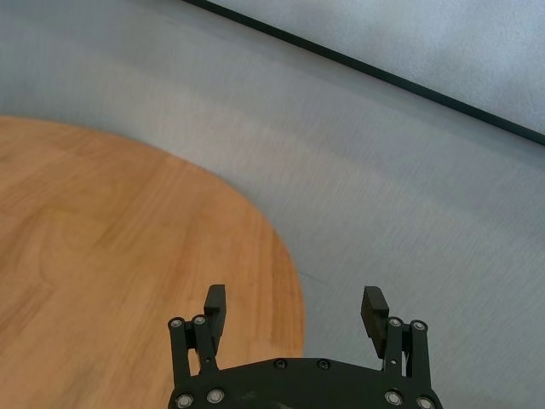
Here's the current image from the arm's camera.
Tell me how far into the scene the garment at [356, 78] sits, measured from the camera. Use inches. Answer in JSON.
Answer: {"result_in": null}
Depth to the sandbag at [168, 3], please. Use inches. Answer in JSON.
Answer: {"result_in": null}
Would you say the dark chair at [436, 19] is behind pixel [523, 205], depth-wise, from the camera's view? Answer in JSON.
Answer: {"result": null}
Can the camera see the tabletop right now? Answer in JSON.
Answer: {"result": true}
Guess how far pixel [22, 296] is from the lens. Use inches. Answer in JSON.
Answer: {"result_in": 11}
